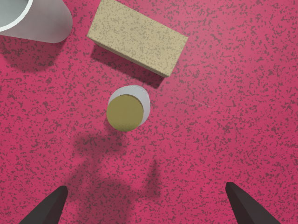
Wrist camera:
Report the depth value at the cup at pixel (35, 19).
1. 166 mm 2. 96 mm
1.
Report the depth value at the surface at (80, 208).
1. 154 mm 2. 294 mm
2.
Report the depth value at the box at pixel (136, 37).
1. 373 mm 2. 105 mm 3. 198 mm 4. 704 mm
3.
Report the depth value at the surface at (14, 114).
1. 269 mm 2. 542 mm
1.
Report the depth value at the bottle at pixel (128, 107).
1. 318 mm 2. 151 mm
2.
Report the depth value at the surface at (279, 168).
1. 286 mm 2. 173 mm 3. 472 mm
1.
